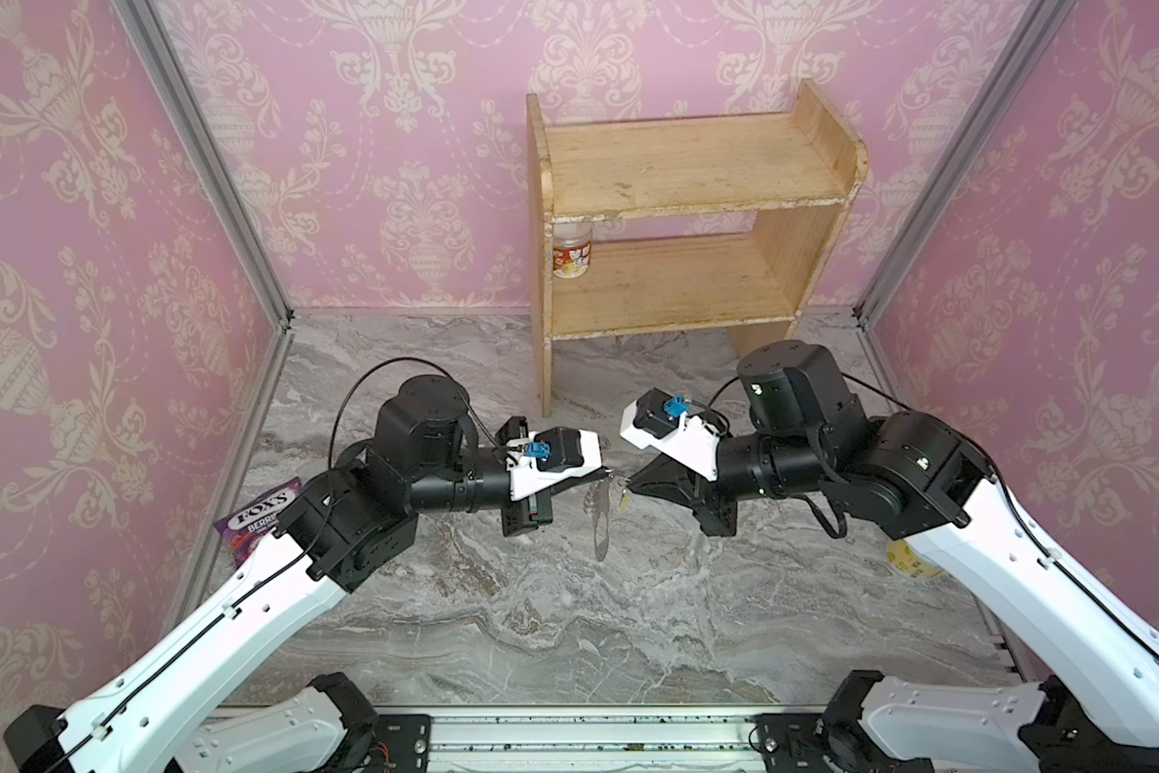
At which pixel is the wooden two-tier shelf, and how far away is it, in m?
(751, 290), 0.971 m
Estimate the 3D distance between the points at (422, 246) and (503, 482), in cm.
72.8
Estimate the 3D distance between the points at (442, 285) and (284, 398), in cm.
36.6
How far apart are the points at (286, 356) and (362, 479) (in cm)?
76.3
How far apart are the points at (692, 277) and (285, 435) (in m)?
0.737
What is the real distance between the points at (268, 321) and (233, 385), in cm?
19.2
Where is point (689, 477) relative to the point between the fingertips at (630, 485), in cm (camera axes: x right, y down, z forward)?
4.3, -2.0, -6.9
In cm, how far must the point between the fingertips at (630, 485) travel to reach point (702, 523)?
8.7
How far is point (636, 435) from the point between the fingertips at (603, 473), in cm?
9.5
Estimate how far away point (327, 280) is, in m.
1.224
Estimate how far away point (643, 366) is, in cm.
115.1
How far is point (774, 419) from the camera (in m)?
0.485
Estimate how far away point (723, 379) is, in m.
1.130
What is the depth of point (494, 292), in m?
1.239
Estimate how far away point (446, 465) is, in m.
0.501
